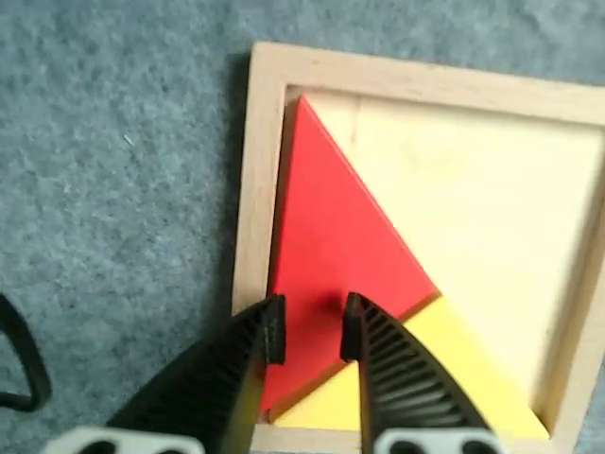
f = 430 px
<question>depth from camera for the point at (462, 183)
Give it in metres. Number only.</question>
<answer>0.128</answer>
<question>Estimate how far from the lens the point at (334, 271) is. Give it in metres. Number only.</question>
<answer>0.125</answer>
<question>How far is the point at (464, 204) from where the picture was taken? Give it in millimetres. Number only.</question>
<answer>130</answer>
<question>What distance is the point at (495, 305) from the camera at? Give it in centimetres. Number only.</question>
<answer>14.1</answer>
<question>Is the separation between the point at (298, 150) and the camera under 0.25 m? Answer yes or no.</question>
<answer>Yes</answer>
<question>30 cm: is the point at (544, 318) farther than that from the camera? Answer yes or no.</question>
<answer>No</answer>
